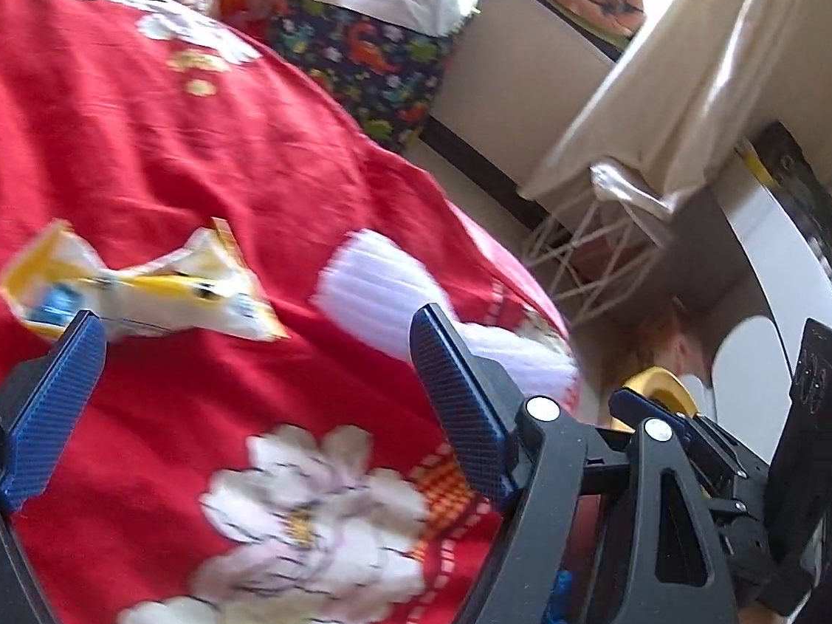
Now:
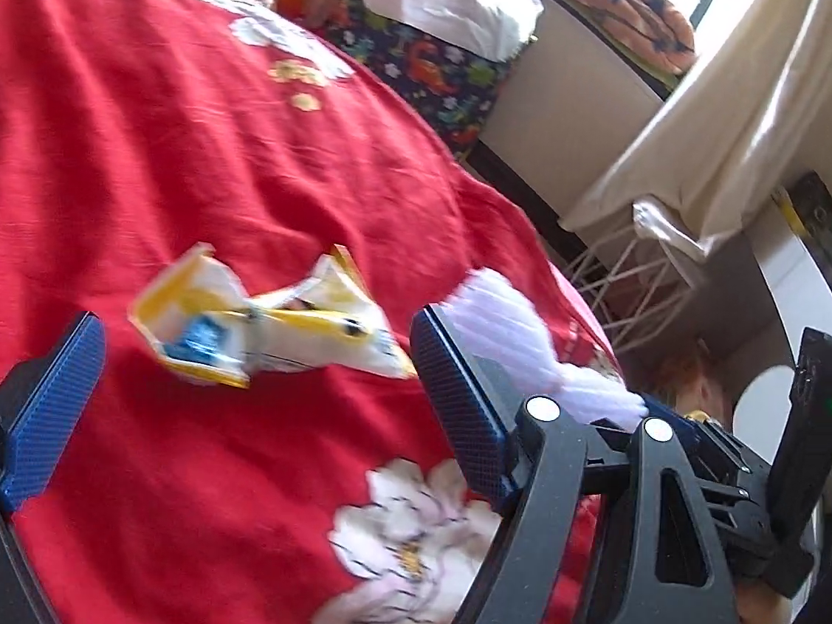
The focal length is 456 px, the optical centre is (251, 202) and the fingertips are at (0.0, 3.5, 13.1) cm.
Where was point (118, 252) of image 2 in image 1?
[1, 236]
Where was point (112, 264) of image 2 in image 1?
out of view
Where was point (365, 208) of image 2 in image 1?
[254, 183]
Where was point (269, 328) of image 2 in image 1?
[123, 294]
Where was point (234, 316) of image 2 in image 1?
[88, 283]
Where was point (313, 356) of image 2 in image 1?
[170, 319]
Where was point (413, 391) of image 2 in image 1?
[299, 357]
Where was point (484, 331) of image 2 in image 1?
[366, 294]
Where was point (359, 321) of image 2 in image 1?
[213, 285]
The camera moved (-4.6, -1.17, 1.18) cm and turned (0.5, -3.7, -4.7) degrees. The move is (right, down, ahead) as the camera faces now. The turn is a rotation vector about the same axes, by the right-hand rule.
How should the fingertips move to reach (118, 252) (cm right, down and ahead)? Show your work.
In image 1: (1, 236)
Lens distortion: too large to triangulate
Depth by eye ≈ 16.5 cm
Right of the camera ≈ -5.0 cm
Down from the camera ≈ 1.9 cm
Offset = (right, down, depth) - fingertips = (-5.0, 1.9, 16.5) - (0.0, 3.5, 13.1) = (-5.0, -1.6, 3.4) cm
Would closing now pinch that exact spot? no
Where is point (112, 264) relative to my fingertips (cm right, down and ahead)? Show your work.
In image 1: out of view, so can't triangulate
Depth by eye ≈ 16.1 cm
Right of the camera ≈ -5.1 cm
Down from the camera ≈ 2.3 cm
Offset = (right, down, depth) - fingertips = (-5.1, 2.3, 16.1) - (0.0, 3.5, 13.1) = (-5.1, -1.2, 3.0) cm
Would closing now pinch that exact spot? no
